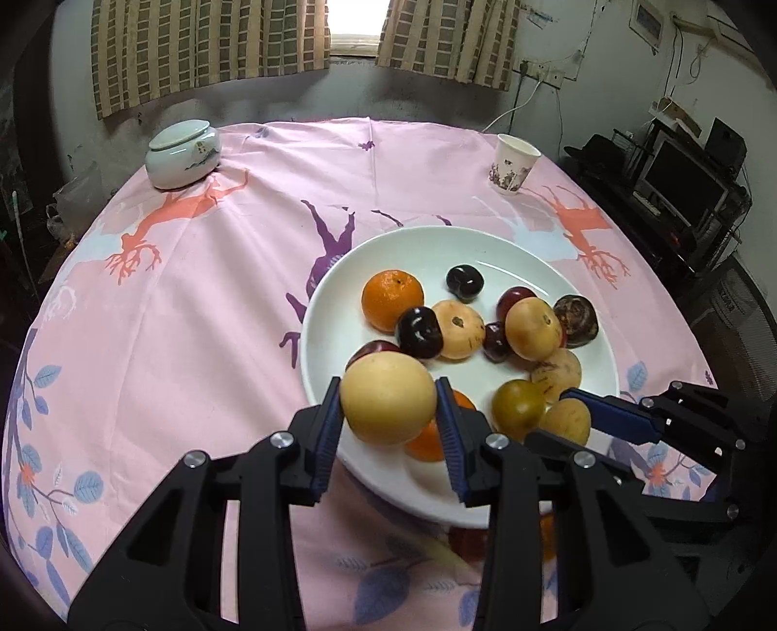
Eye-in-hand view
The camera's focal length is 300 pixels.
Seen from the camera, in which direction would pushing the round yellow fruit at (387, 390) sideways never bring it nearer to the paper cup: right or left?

left

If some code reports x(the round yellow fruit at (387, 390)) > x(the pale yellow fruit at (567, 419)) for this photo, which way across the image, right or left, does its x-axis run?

left

